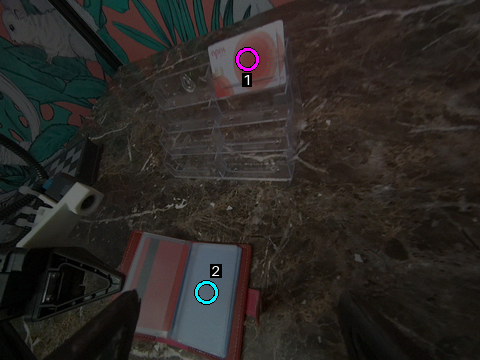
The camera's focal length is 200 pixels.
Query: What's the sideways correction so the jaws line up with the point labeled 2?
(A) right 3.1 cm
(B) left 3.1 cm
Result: B
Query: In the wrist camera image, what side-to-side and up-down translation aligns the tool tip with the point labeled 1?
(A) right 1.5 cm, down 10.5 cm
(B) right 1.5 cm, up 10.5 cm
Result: B
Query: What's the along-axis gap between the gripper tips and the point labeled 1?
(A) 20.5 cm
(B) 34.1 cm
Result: A
